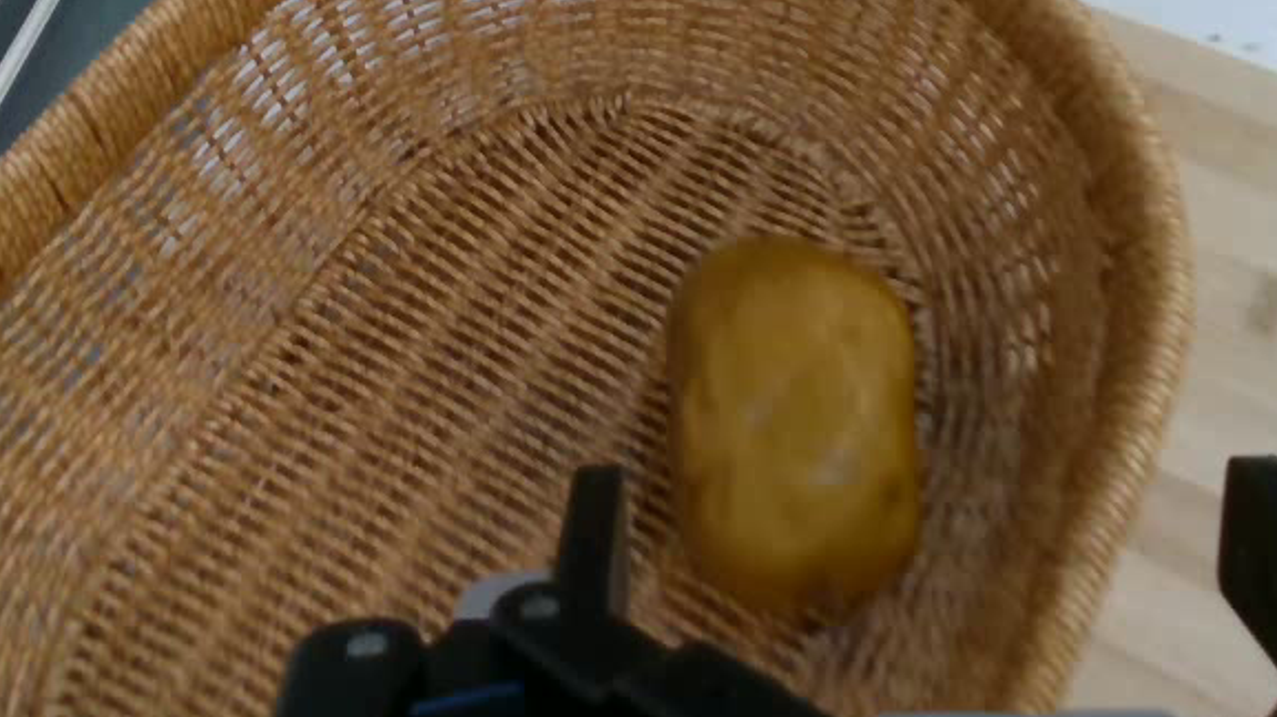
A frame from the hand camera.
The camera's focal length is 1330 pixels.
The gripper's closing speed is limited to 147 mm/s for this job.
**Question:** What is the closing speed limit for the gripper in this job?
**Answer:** The gripper's closing speed is limited to 147 mm/s.

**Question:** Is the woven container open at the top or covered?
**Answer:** Open at the top

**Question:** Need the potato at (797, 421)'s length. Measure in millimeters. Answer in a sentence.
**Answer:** The true length of the potato at (797, 421), not its pixel size, is 94mm.

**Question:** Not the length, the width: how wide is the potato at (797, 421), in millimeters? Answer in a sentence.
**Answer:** The real width of the potato at (797, 421) is roughly 55mm.

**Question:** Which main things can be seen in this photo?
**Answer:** Wicker basket, potato, black gripper, wooden surface

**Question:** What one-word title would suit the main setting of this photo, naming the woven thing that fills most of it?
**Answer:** Basket

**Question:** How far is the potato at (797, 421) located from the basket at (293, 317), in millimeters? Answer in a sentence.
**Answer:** Between the potato at (797, 421) and the basket at (293, 317), the distance is 156mm.

